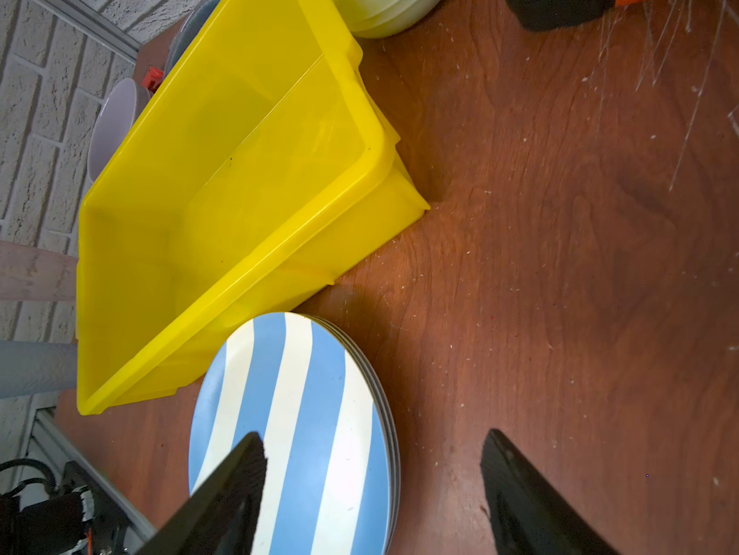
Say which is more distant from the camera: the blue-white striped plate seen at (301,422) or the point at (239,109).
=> the point at (239,109)
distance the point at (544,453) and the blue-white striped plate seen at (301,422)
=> 6.6 inches
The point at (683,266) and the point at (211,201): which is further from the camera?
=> the point at (211,201)
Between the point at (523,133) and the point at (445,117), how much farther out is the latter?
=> 1.3 inches
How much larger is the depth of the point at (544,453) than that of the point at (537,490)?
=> 4.5 inches
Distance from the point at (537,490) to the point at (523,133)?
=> 8.4 inches
